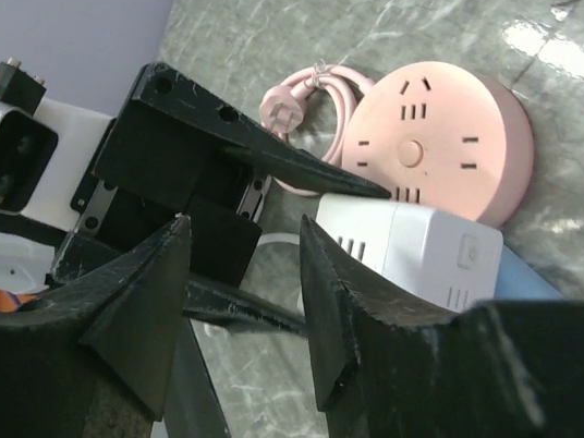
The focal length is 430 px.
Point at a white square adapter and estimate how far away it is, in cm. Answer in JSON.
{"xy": [439, 255], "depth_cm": 15.8}
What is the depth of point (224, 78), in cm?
47.5
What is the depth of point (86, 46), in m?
0.66
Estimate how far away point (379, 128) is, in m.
0.25
